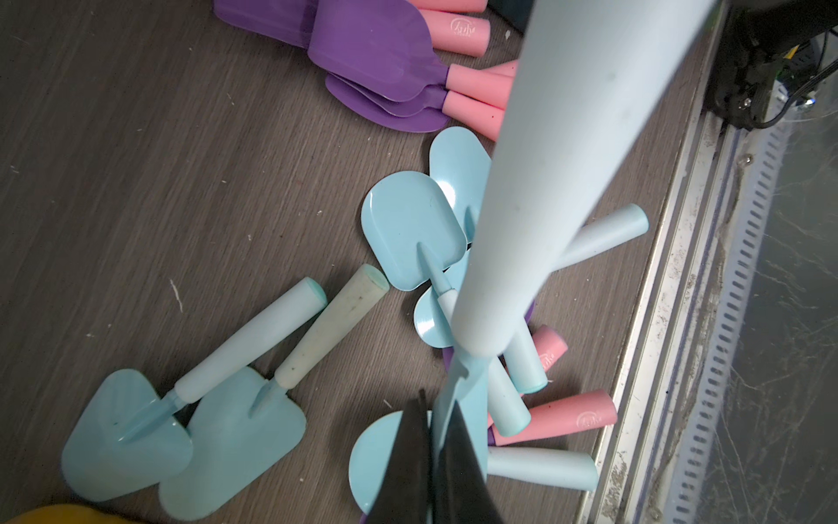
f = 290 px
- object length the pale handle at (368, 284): 10 cm
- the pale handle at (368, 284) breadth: 2 cm
